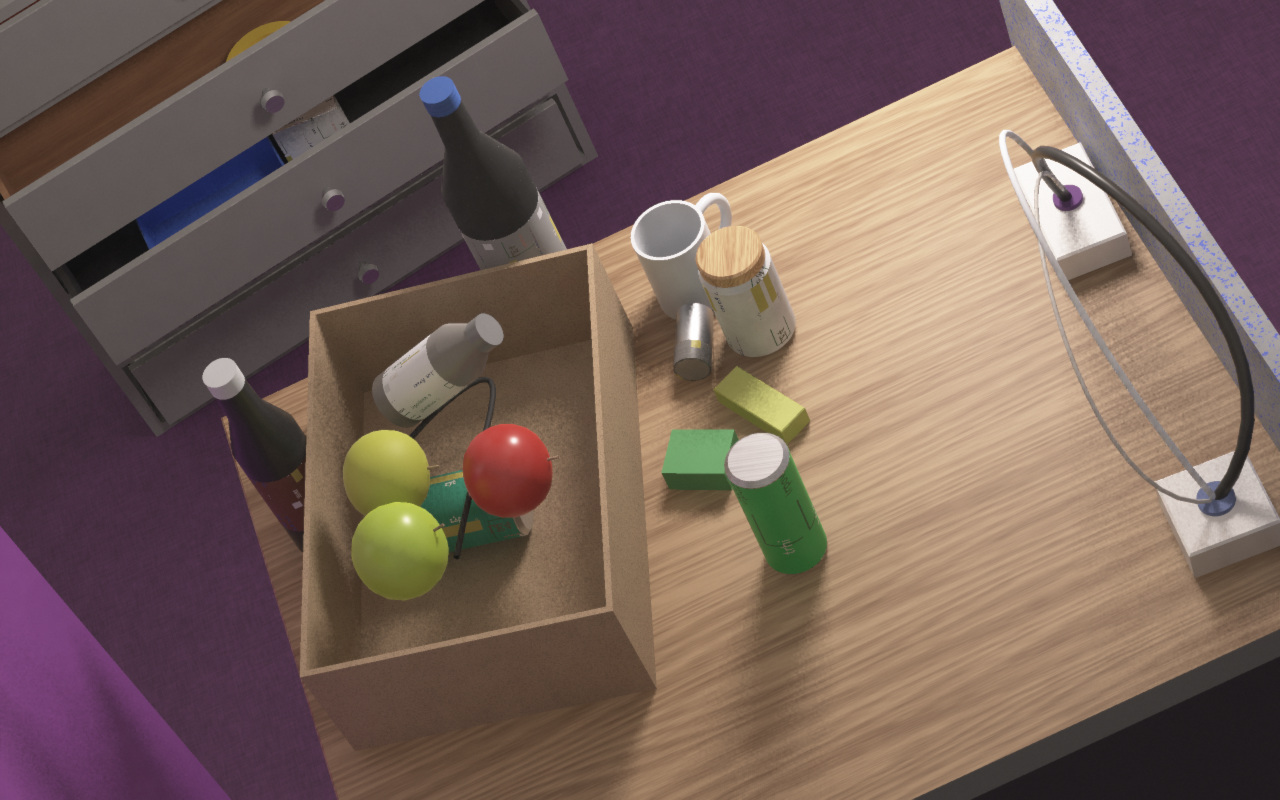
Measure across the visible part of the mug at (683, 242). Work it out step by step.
Physical span ≈ 9.1 cm
Opposite edges: (676, 200), (695, 302)
Span in pixels = √((695 - 676)² + (302 - 200)²) = 104 px
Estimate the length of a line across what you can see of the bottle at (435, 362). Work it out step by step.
Physical span ≈ 5.3 cm
Opposite edges: (420, 342), (458, 392)
Span in pixels = √((458 - 420)² + (392 - 342)²) = 63 px
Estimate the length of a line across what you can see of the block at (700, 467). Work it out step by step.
Physical span ≈ 5.1 cm
Opposite edges: (700, 430), (700, 489)
Span in pixels = 489 - 430 = 59 px
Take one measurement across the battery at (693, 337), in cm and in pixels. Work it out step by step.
Physical span ≈ 6.9 cm
Opposite edges: (691, 380), (695, 303)
Span in pixels = √((695 - 691)² + (380 - 303)²) = 77 px
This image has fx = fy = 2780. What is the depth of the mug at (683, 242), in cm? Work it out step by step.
Depth = focal length × physical span / span in pixels = 2780 × 9.1 / 104 = 243.2 cm
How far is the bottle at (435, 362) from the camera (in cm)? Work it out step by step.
Depth = focal length × physical span / span in pixels = 2780 × 5.3 / 63 = 233.9 cm
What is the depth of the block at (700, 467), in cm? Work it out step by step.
Depth = focal length × physical span / span in pixels = 2780 × 5.1 / 59 = 240.3 cm
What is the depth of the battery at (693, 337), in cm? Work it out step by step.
Depth = focal length × physical span / span in pixels = 2780 × 6.9 / 77 = 249.1 cm
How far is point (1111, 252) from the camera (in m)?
2.349
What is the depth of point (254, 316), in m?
3.612
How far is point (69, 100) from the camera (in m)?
3.363
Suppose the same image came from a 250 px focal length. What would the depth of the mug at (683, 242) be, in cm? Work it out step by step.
Depth = focal length × physical span / span in pixels = 250 × 9.1 / 104 = 21.9 cm
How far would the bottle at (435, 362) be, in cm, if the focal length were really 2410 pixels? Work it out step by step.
Depth = focal length × physical span / span in pixels = 2410 × 5.3 / 63 = 202.7 cm
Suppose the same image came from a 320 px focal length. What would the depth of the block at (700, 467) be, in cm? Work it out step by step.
Depth = focal length × physical span / span in pixels = 320 × 5.1 / 59 = 27.7 cm
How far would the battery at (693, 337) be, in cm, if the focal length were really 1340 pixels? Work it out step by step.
Depth = focal length × physical span / span in pixels = 1340 × 6.9 / 77 = 120.1 cm
